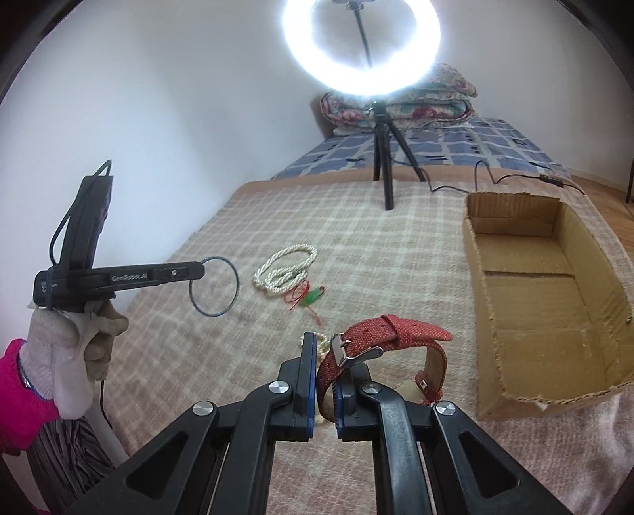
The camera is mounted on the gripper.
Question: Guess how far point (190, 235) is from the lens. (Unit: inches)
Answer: I'd estimate 23.4 in.

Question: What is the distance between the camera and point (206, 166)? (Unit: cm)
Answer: About 59.6 cm from the camera.

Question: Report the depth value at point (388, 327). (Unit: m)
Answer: About 0.093 m from the camera.

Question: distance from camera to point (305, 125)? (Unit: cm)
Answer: It's roughly 97.9 cm from the lens.

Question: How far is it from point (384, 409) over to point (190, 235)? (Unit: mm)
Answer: The distance is about 662 mm.

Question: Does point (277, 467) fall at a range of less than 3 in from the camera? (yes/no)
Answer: no

